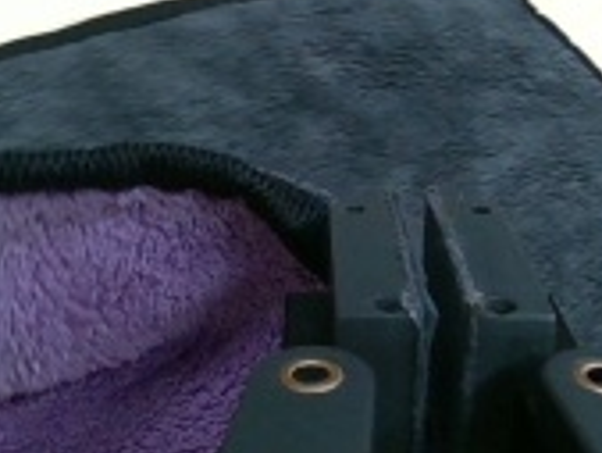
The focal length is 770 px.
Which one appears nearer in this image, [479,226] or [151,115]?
[479,226]

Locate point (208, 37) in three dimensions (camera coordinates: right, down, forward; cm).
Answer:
(-3.0, -6.1, 24.9)

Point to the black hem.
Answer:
[154,169]

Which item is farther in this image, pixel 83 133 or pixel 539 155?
pixel 539 155

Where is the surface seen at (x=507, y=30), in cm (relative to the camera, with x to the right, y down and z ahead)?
(8.7, -8.3, 31.9)

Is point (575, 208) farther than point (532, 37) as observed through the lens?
No

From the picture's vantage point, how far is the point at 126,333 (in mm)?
173

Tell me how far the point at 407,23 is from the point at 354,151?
8.3cm

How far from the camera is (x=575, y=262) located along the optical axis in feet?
0.80

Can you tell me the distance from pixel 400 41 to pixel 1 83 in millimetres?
143

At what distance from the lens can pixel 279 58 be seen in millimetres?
255

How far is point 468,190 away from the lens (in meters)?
0.24

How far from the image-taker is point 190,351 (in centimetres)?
17.4

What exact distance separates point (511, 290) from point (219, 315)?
0.10 meters

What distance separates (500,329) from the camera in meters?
0.08

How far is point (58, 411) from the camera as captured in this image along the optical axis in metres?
0.16

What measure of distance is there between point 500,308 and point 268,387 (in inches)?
1.07

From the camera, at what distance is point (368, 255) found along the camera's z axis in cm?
9.3
